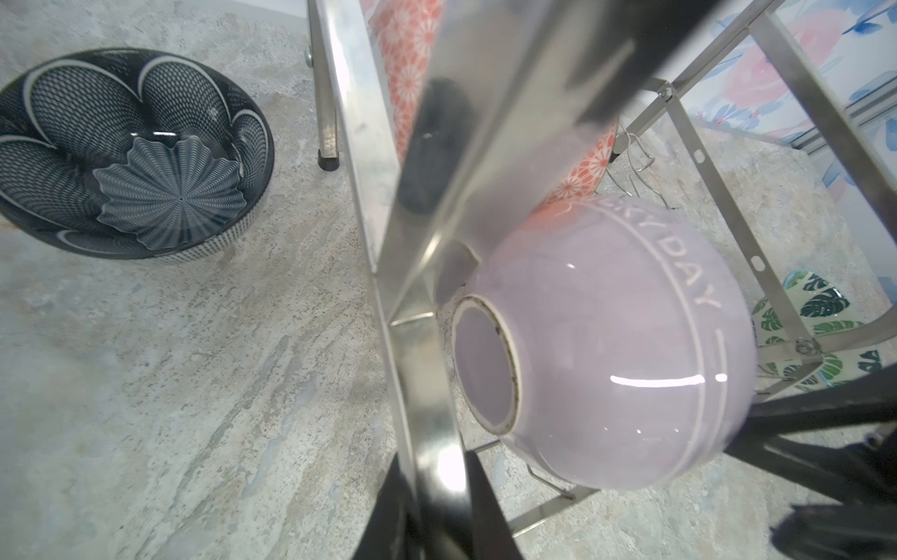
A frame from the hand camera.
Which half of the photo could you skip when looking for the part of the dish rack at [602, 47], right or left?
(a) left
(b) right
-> a
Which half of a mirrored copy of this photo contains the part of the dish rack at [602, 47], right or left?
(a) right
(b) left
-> b
